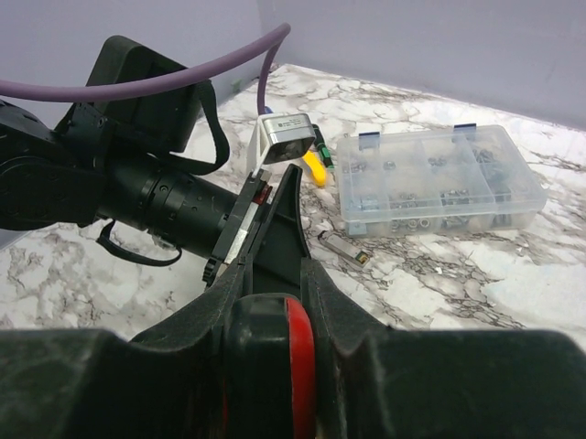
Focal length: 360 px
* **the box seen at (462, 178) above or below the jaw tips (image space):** above
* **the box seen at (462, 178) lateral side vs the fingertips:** right
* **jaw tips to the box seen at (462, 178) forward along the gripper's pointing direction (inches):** 8.0
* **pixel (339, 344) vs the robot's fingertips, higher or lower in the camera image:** lower
